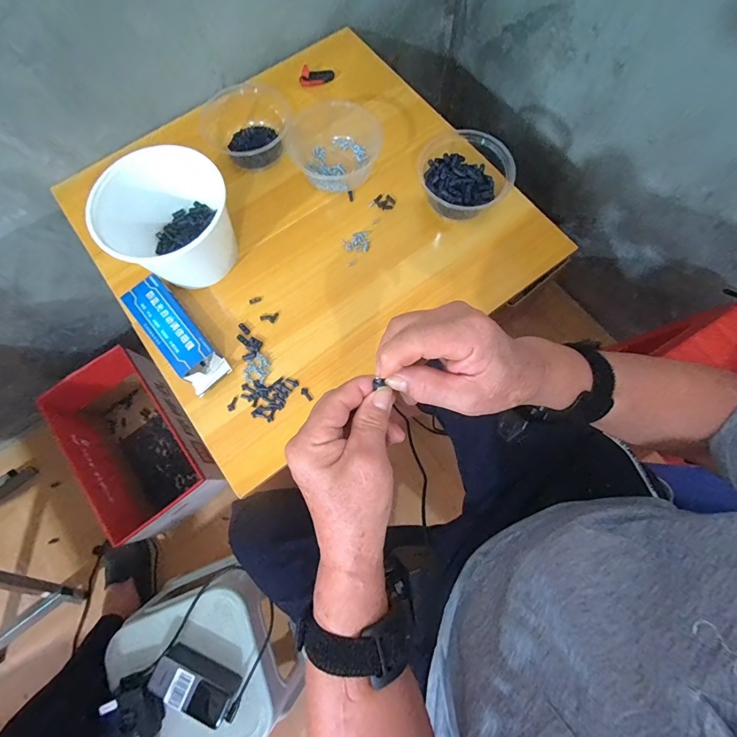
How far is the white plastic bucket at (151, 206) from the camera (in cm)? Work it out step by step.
Opposite edges: (85, 220), (231, 221)
Real size ≈ 19.7 cm
Size in pixels = √((231 − 85)² + (221 − 220)²) = 146 px
Focal length ≈ 370 px
Depth = focal length × real size ÷ size in pixels = 370 × 19.7 ÷ 146 = 49.9 cm
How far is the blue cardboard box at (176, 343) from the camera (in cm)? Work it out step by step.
Opposite edges: (135, 285), (214, 385)
Real size ≈ 17.3 cm
Size in pixels = √((214 − 135)² + (385 − 285)²) = 127 px
Depth = focal length × real size ÷ size in pixels = 370 × 17.3 ÷ 127 = 50.4 cm
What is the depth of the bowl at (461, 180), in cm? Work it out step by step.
Opposite edges: (418, 173), (516, 173)
Real size ≈ 14.6 cm
Size in pixels = 516 − 418 = 98 px
Depth = focal length × real size ÷ size in pixels = 370 × 14.6 ÷ 98 = 55.1 cm
